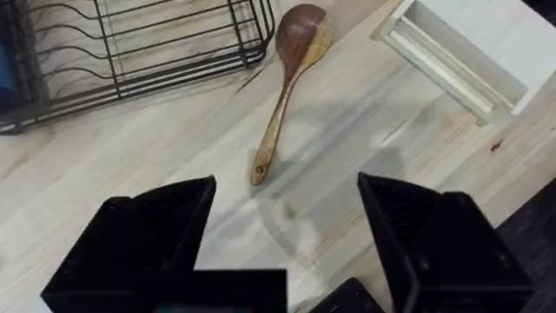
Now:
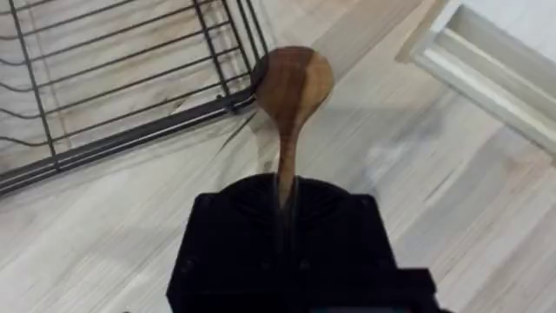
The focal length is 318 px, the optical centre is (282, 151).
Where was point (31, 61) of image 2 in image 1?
[102, 17]
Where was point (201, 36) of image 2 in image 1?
[227, 8]
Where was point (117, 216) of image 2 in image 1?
[158, 135]
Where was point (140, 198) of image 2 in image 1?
[175, 124]
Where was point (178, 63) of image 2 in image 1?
[208, 27]
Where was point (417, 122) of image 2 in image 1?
[381, 85]
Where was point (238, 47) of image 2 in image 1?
[253, 18]
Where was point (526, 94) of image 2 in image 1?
[458, 69]
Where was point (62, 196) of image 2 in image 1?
[119, 118]
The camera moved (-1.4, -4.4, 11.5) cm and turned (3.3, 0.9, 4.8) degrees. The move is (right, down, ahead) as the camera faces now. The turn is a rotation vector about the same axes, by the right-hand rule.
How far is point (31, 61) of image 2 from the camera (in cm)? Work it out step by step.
In image 1: (102, 17)
Lens distortion: small
Without the rotation = (102, 17) rotated by (-3.3, -0.9, -4.8) degrees = (89, 52)
Disparity in x = 89 - 31 = 58 px
Pixels from centre = 89 - 282 = -193 px
Depth = (focal length · move right - pixels from centre · move ahead) / disparity = (318 · (-1.4) - (-193) · 11.5) / 58 = (-445.2 - (-2219.5)) / 58 = 1774.3 / 58 = 30.6 cm
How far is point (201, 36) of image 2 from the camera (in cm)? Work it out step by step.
In image 1: (227, 8)
Lens distortion: small
Without the rotation = (227, 8) rotated by (-3.3, -0.9, -4.8) degrees = (212, 34)
Disparity in x = 212 - 201 = 11 px
Pixels from centre = 212 - 282 = -70 px
Depth = (focal length · move right - pixels from centre · move ahead) / disparity = (318 · (-1.4) - (-70) · 11.5) / 11 = (-445.2 - (-805)) / 11 = 359.8 / 11 = 32.7 cm
